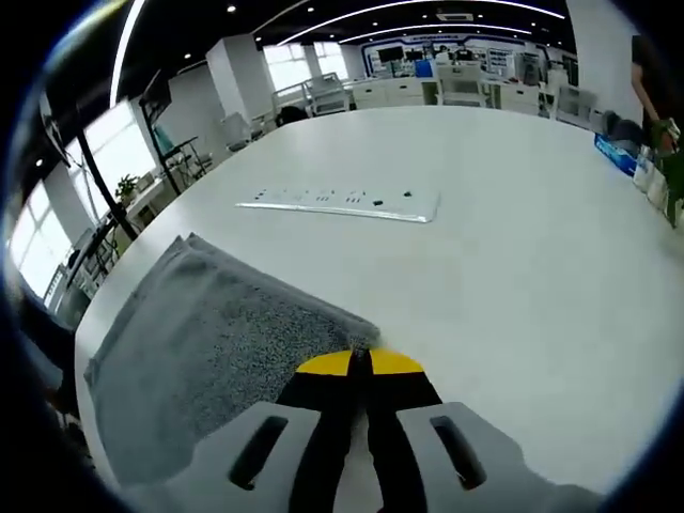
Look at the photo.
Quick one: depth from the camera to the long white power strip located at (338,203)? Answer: The depth is 25.3 centimeters.
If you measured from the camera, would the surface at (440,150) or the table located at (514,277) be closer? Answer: That would be the table located at (514,277).
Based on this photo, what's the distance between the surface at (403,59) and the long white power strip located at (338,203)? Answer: Estimated: 584.9 centimeters.
